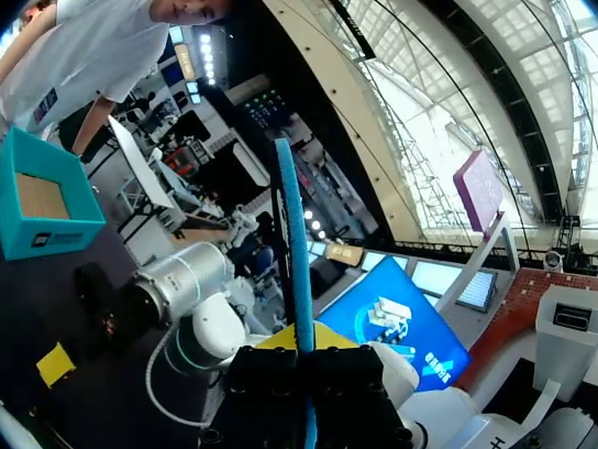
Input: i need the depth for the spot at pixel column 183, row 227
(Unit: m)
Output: 3.0 m.
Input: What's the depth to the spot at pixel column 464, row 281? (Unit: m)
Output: 1.6 m.
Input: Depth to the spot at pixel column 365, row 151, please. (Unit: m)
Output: 6.2 m.
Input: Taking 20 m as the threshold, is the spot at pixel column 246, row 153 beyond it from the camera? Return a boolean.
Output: False
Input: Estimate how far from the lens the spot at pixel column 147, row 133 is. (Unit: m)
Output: 5.0 m.
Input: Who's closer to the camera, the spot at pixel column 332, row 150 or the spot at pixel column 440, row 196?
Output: The spot at pixel column 440, row 196.
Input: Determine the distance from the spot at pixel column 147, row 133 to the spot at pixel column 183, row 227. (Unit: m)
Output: 4.1 m.
